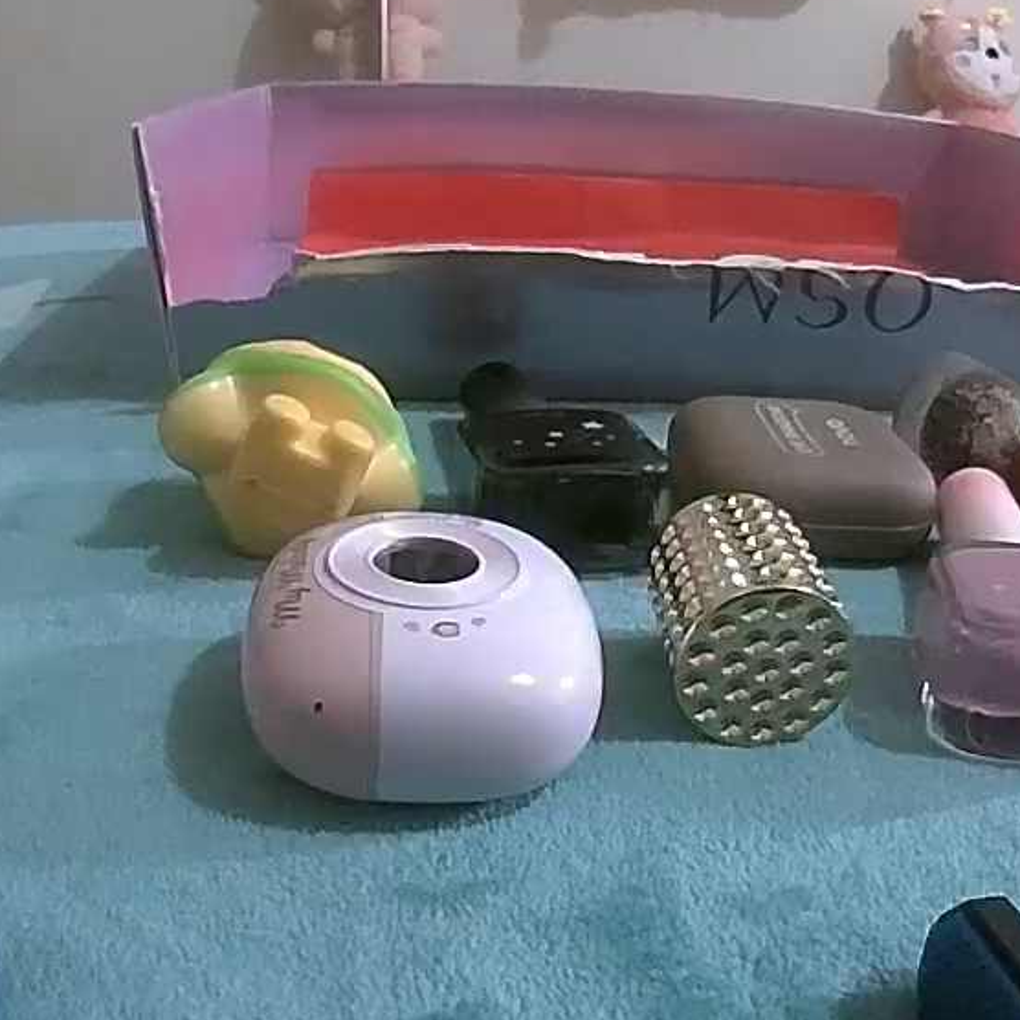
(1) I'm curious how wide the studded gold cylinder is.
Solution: 24 mm
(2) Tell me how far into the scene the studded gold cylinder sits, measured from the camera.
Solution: 146 mm
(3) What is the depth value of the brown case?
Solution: 198 mm
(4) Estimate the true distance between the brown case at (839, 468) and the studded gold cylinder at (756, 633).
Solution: 67 mm
